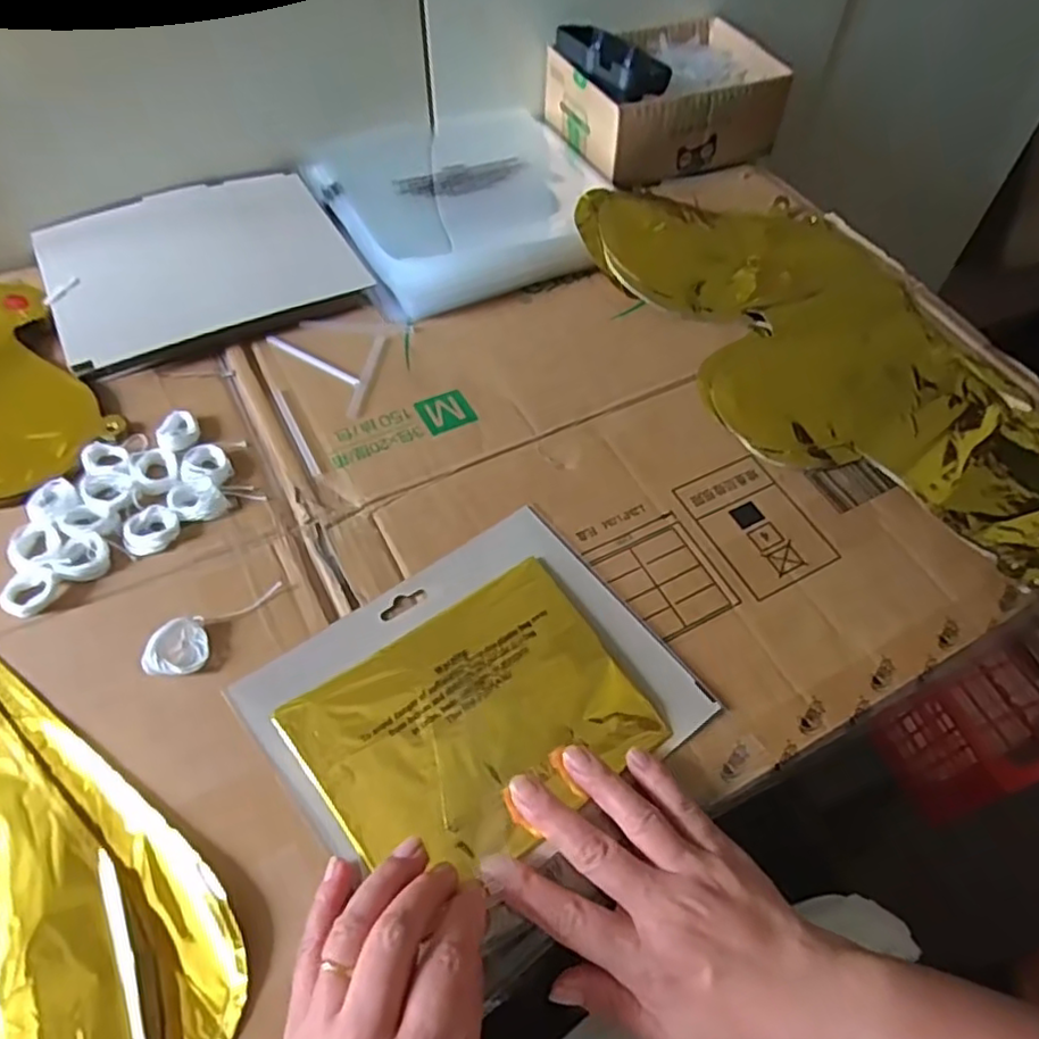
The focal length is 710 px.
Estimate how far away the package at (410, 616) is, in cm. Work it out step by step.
Edges: (302, 810), (633, 612)
Actual span ≈ 20.1 cm
Apparent span = √((633 - 302)² + (810 - 612)²) = 386 px
Distance = focal length · actual span / apparent span = 710 · 20.1 / 386 = 37.0 cm
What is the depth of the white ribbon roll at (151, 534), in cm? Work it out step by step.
Edges: (121, 531), (181, 531)
Actual span ≈ 3.4 cm
Apparent span = 181 - 121 = 60 px
Distance = focal length · actual span / apparent span = 710 · 3.4 / 60 = 40.2 cm
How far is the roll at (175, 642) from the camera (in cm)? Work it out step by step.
Edges: (140, 655), (211, 655)
Actual span ≈ 3.6 cm
Apparent span = 211 - 140 = 71 px
Distance = focal length · actual span / apparent span = 710 · 3.6 / 71 = 36.0 cm
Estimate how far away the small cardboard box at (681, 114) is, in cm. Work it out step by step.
Edges: (543, 117), (793, 76)
Actual span ≈ 23.6 cm
Apparent span = √((793 - 543)² + (117 - 76)²) = 253 px
Distance = focal length · actual span / apparent span = 710 · 23.6 / 253 = 66.2 cm
